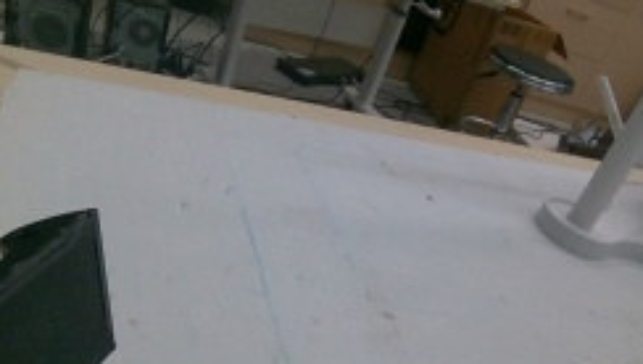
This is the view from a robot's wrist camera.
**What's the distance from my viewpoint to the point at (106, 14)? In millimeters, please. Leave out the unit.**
1614

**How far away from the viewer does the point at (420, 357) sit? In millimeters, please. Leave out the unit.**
265

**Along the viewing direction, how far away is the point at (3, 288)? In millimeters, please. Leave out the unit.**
62

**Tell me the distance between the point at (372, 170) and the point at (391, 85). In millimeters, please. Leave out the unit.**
2355

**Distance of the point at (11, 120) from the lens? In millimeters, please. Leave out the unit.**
323

